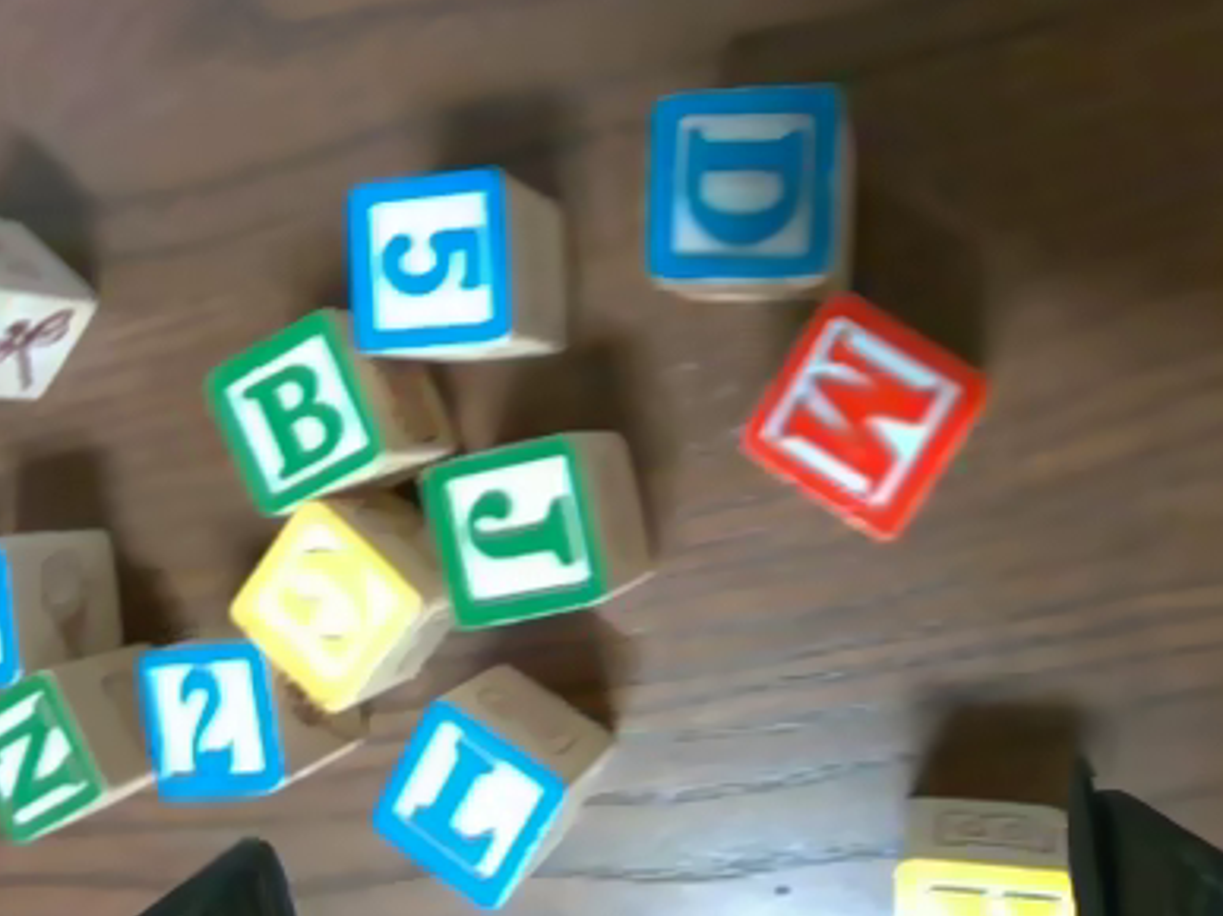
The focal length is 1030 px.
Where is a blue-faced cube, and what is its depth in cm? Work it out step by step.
Location: (456, 235)
Edge pixels: (352, 263), (564, 263)
Span in pixels = 564 − 352 = 212 px
Actual span ≈ 4.0 cm
Depth = focal length × actual span ÷ span in pixels = 1030 × 4.0 ÷ 212 = 19.4 cm
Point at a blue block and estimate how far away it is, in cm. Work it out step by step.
Location: (469, 803)
Edge pixels: (401, 762), (532, 849)
Span in pixels = √((532 − 401)² + (849 − 762)²) = 157 px
Actual span ≈ 2.9 cm
Depth = focal length × actual span ÷ span in pixels = 1030 × 2.9 ÷ 157 = 19.0 cm
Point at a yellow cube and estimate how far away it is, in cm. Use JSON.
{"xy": [342, 611], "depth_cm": 19.1}
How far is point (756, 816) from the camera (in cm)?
20.4
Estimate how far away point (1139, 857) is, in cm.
8.3
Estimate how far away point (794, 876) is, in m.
0.204
